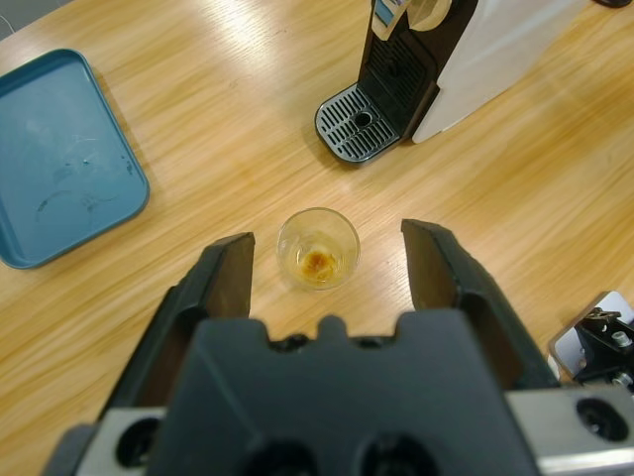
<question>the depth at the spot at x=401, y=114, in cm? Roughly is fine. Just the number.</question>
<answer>31</answer>
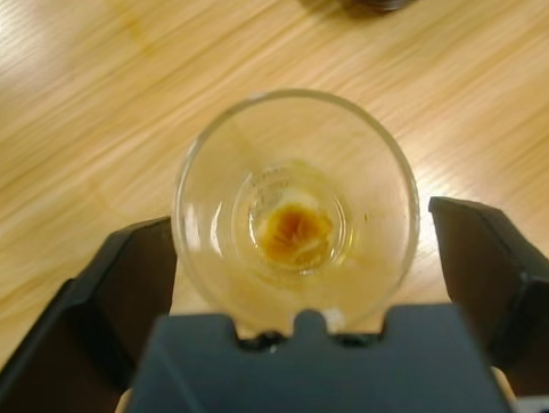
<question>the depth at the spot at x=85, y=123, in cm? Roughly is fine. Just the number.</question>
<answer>19</answer>
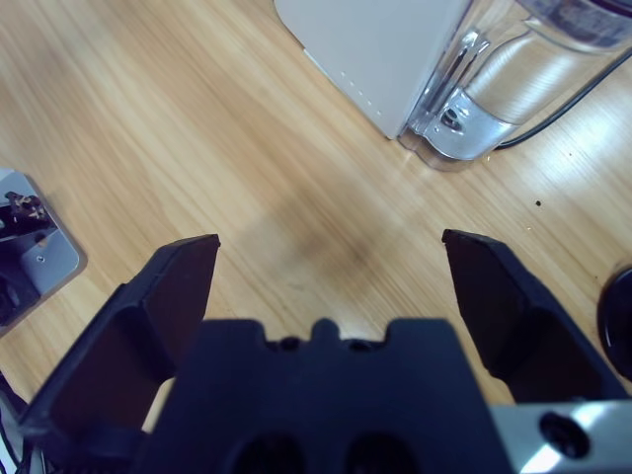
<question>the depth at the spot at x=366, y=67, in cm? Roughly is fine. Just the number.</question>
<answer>23</answer>
